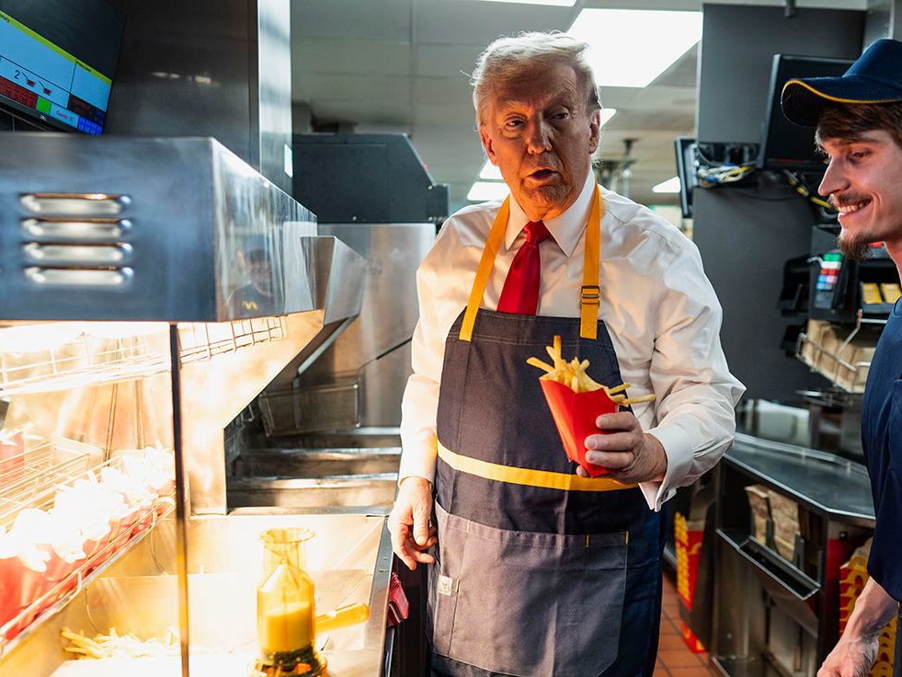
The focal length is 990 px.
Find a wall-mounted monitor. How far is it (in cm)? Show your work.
Position in the image: (782, 131)
Edge pixels: (782, 169), (804, 57)
Size in the image = sqrt((804 - 782)^2 + (169 - 57)^2) = 114 px
Actual size ≈ 30.7 cm
Depth = focal length * actual size / size in the image = 990 * 30.7 / 114 = 266.6 cm
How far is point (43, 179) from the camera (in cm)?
83.9
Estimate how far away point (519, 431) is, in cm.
138.0
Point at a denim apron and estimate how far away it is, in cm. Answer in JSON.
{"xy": [532, 550], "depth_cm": 136.7}
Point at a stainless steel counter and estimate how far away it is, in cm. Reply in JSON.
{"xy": [782, 594], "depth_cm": 216.8}
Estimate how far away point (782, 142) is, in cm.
268.9
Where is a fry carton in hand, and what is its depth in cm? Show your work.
Position in the image: (578, 403)
Edge pixels: (555, 337), (606, 473)
Size in the image = sqrt((606 - 555)^2 + (473 - 337)^2) = 145 px
Actual size ≈ 16.9 cm
Depth = focal length * actual size / size in the image = 990 * 16.9 / 145 = 115.4 cm
